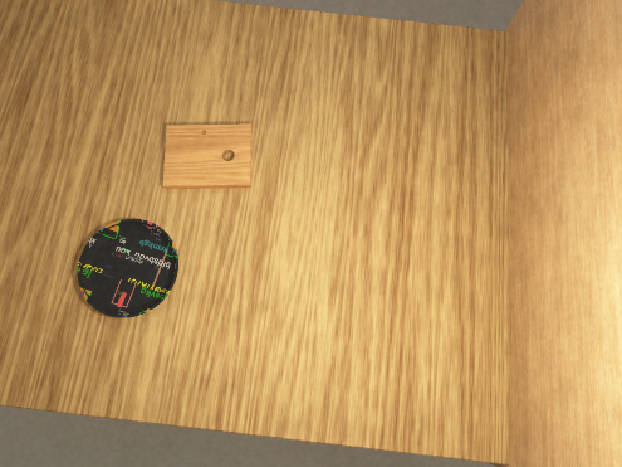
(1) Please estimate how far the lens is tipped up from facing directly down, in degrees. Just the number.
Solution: 14
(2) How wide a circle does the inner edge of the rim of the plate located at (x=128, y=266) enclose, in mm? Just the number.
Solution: 171
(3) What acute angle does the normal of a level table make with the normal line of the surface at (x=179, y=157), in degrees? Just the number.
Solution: 0
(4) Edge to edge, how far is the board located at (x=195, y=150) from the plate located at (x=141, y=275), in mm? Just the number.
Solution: 72
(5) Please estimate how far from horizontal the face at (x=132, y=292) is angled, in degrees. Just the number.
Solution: 0
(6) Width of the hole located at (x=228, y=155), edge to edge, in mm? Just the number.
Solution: 24
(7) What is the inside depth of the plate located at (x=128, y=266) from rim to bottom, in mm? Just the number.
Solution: 14
